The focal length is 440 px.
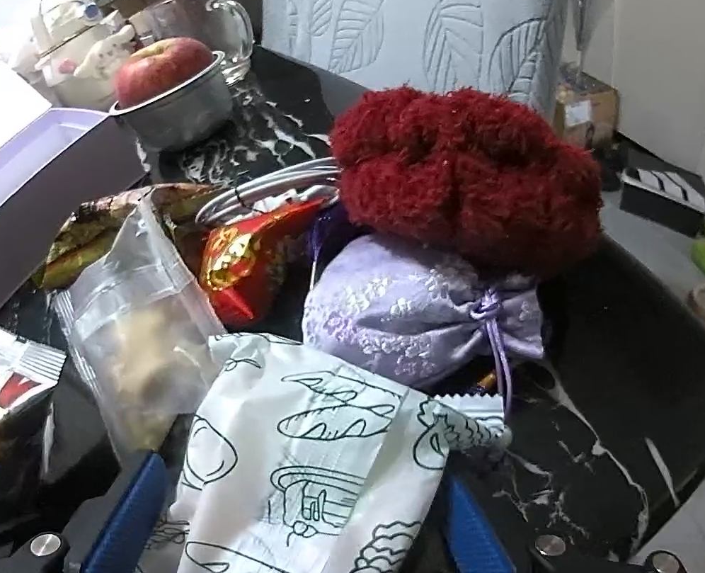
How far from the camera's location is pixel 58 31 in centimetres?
33.8

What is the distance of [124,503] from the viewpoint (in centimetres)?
7.4

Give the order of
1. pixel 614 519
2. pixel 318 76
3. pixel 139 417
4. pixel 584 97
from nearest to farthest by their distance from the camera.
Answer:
pixel 614 519, pixel 139 417, pixel 318 76, pixel 584 97

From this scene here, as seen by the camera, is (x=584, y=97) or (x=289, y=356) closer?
(x=289, y=356)

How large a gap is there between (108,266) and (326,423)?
0.107m

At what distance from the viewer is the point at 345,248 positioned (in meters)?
0.156

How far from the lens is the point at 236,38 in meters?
0.349

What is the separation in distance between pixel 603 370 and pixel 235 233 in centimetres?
14.4

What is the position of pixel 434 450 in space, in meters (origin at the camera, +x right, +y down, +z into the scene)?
(0.019, 0.037, 0.094)

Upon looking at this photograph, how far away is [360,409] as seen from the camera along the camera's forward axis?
95mm

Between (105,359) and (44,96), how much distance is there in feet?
1.504

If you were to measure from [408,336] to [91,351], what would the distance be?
0.117 m

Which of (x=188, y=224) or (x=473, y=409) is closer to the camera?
(x=473, y=409)

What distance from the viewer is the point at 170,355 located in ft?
0.464

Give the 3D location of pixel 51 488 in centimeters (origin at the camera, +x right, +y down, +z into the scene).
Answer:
(-12.7, 8.4, 13.8)

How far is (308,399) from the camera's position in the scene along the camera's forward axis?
0.097 metres

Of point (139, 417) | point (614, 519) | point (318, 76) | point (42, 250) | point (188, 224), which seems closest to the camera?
point (614, 519)

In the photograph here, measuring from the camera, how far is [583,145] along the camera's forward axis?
129.6cm

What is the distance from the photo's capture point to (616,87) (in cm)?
120.8

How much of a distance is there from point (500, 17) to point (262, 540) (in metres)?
0.387

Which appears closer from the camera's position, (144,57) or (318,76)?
(144,57)

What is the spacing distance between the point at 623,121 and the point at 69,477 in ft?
5.604

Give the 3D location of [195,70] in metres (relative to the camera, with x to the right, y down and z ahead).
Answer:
(-0.102, -0.152, 0.261)
